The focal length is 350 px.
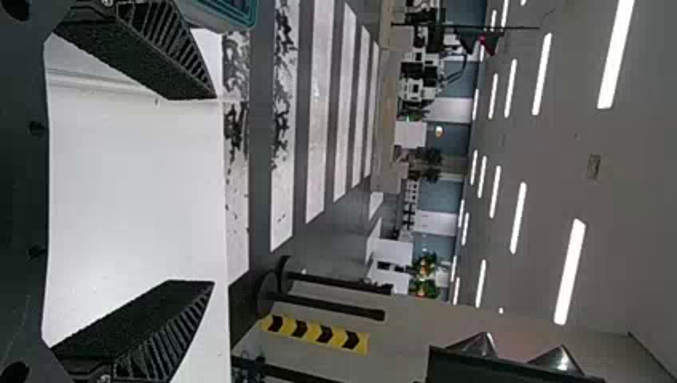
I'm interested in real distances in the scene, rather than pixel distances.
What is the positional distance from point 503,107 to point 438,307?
22.448 ft

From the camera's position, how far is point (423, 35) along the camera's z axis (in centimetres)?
827.9

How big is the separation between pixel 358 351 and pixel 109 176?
2296mm

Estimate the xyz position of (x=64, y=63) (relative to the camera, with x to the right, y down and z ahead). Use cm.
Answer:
(-23.5, -10.9, 29.3)

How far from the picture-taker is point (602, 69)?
353.9cm

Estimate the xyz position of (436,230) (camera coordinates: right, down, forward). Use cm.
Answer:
(373.4, 155.6, 1320.8)

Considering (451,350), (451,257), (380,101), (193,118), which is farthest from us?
(451,257)

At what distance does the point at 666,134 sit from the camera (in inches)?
97.30

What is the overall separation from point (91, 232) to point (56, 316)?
0.084 meters

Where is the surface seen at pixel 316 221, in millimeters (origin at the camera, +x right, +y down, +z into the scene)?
(-228, 326, 3631)

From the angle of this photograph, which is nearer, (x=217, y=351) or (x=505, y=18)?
(x=217, y=351)

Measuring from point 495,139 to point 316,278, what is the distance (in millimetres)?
7604

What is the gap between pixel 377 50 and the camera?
5.916 m

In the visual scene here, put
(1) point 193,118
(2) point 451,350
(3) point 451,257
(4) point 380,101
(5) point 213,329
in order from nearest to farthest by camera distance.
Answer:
1. (1) point 193,118
2. (5) point 213,329
3. (2) point 451,350
4. (4) point 380,101
5. (3) point 451,257

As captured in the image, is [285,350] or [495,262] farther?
[495,262]

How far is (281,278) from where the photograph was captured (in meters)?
2.795

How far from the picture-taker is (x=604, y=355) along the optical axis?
2342mm

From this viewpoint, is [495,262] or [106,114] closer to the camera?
[106,114]

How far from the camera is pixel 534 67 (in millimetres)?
6078

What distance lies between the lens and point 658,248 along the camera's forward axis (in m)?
2.412

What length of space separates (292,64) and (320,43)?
0.652 meters

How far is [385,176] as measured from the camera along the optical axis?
673.6 centimetres

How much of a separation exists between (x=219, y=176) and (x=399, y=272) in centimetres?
753.2
